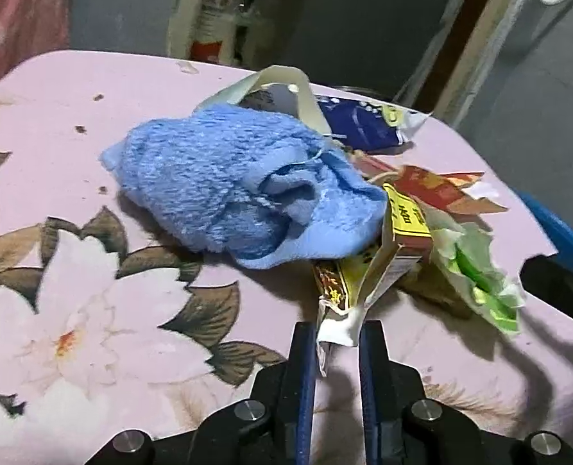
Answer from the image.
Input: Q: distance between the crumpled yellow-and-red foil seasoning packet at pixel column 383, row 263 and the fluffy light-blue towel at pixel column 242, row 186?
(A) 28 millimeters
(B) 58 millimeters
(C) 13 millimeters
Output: B
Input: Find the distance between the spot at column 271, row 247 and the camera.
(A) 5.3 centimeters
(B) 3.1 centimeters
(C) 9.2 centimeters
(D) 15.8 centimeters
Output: D
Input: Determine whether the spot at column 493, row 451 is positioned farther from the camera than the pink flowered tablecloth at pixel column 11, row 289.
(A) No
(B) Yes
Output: A
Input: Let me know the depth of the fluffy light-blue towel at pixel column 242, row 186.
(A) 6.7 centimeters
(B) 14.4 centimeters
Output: B
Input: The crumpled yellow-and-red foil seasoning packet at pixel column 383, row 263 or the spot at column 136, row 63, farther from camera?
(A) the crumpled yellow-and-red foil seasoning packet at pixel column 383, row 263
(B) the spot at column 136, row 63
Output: B
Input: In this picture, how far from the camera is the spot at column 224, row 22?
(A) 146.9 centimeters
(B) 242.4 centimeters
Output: A
